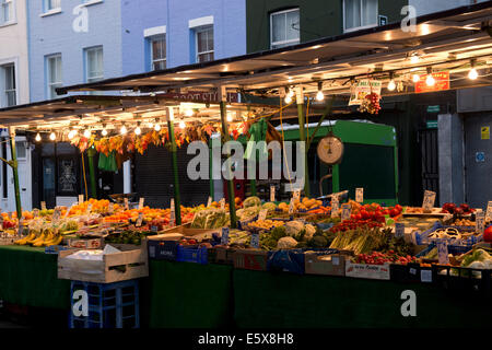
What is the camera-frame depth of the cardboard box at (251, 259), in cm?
666.4
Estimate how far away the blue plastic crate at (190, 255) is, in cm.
725.0
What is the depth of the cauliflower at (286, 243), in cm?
689.1
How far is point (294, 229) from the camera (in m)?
7.299
